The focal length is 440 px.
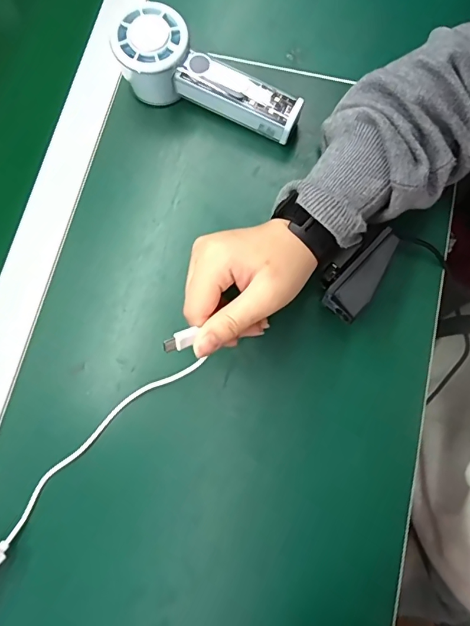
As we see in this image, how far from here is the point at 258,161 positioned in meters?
0.346

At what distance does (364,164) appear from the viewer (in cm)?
28.3

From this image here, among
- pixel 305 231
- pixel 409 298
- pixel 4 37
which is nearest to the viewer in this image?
pixel 305 231

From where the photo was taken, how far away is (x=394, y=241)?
1.018ft

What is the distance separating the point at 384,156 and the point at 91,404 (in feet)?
0.903

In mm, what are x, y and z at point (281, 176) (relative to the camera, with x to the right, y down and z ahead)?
(39, -117, 346)

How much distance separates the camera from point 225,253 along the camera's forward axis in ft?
0.849

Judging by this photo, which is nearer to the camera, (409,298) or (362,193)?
(362,193)

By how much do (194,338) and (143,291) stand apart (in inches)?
4.03

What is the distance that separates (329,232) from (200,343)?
0.108 m

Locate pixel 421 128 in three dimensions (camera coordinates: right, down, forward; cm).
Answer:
(12.7, -12.8, 27.4)

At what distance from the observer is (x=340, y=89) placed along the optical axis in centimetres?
35.2

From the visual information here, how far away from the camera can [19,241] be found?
35.4 cm

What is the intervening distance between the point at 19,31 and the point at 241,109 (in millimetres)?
570

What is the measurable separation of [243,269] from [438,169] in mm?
154

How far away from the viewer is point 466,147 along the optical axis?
11.04 inches

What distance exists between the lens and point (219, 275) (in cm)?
26.2

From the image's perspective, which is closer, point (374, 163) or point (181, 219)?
point (374, 163)

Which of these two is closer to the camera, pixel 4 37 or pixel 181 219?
pixel 181 219

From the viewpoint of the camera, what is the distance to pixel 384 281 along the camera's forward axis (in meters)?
0.331

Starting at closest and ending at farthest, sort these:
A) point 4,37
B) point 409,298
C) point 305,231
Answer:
point 305,231 < point 409,298 < point 4,37

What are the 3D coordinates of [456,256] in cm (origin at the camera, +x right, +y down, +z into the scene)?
(45.2, -12.7, 86.6)

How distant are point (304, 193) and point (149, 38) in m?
0.168
